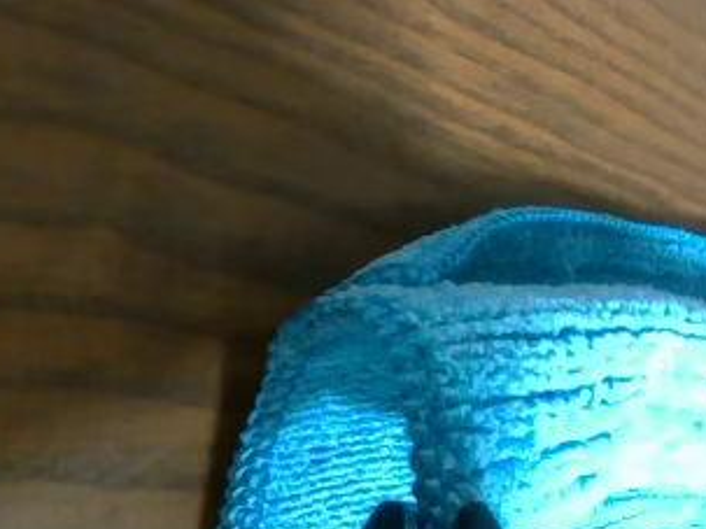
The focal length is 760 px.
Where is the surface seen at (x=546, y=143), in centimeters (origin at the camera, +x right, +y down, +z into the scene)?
(4.0, -2.5, 15.2)

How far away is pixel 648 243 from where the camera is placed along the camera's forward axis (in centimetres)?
17.0

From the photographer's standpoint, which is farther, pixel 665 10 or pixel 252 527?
pixel 665 10

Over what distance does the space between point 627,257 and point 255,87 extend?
0.314 feet

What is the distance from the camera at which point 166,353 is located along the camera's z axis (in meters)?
0.109

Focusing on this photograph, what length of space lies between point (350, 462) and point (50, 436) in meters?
0.043

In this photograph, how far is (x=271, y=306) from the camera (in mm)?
118

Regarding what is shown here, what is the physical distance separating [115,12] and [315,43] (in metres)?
0.030

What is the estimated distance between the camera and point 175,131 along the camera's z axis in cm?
10.4

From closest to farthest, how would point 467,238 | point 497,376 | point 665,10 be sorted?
point 497,376, point 467,238, point 665,10

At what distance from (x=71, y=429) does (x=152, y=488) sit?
0.62 inches

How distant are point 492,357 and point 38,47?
0.222 ft

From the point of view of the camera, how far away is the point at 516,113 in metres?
0.145

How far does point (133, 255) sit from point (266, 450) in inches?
1.38

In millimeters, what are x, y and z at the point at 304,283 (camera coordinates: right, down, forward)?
(-7, 3, 121)

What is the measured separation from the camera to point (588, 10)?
15.3 centimetres

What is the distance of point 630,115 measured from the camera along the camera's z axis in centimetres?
16.9

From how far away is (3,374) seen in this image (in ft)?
0.314

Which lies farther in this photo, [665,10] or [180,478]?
[665,10]

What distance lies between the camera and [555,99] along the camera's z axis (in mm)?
152

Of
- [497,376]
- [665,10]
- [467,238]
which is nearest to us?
[497,376]

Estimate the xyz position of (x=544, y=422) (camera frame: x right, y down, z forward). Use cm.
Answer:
(2.8, 2.3, 10.8)

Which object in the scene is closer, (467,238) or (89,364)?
(89,364)
